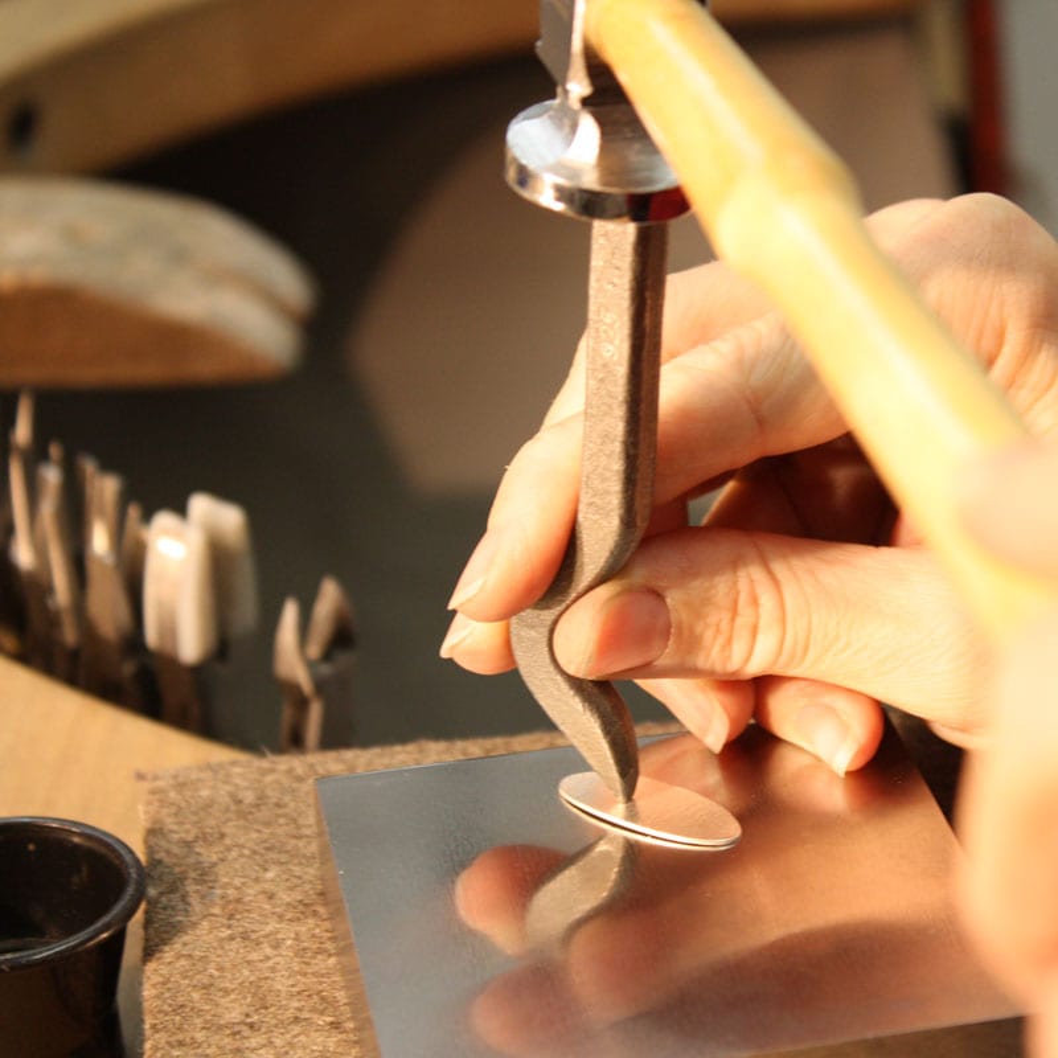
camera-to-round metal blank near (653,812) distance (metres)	0.342
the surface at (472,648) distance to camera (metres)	0.356
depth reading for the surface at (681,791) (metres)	0.348
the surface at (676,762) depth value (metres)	0.357
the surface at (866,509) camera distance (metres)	0.392
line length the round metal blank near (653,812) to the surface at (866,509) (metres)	0.073
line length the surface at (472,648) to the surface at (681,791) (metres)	0.035
